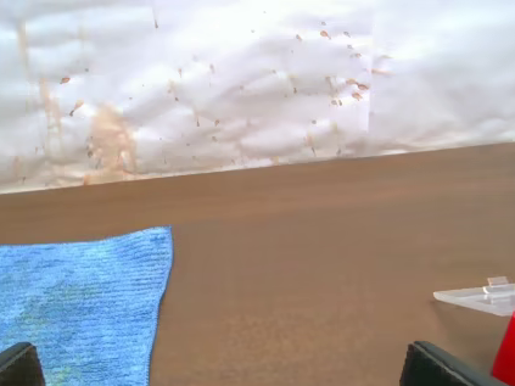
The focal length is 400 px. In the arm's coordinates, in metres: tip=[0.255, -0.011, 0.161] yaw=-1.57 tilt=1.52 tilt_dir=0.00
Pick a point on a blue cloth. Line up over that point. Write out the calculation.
Blue cloth: pixel (65, 297)
Going straight down, the gripper lands: below the picture
Gap right in the picture ≈ -0.168 m
Gap up in the picture ≈ 0.216 m
Picture right, in the arm's axes = (cos(yaw), sin(yaw)) = (cos(-1.57), sin(-1.57)) = (0.001, -1.000)
Picture up, in the arm's axes = (-sin(yaw), cos(yaw)) = (1.000, 0.001)
Move = gap right × picture right + gap up × picture up = -0.168 × (0.001, -1.000) + 0.216 × (1.000, 0.001) = (0.216, 0.168) m
New position = tip + move = (0.255, -0.011) + (0.216, 0.168) = (0.471, 0.157) m
Distance to move = √(0.216² + 0.168²) = 0.274 m
Lined up before moving (within 0.02 m)? 0.274 ≥ 0.02, so no
